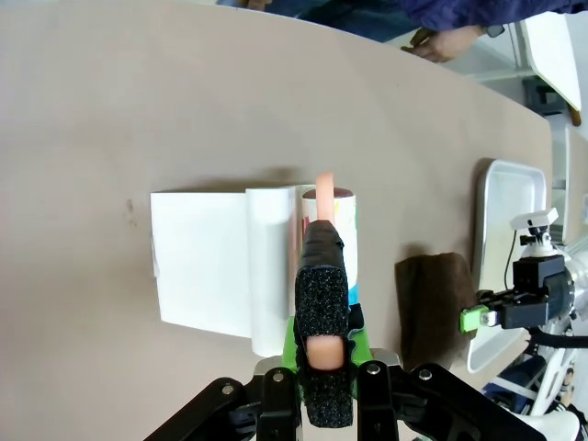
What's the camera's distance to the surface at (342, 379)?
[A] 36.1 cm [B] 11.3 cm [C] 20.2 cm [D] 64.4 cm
B

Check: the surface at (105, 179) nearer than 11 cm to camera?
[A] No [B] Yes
A

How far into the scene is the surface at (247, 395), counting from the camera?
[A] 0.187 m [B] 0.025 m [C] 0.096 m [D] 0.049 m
C

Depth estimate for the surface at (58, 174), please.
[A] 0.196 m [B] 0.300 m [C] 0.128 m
A

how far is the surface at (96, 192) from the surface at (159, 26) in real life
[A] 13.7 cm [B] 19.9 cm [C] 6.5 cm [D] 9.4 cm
A

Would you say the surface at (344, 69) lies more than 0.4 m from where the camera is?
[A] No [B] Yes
A

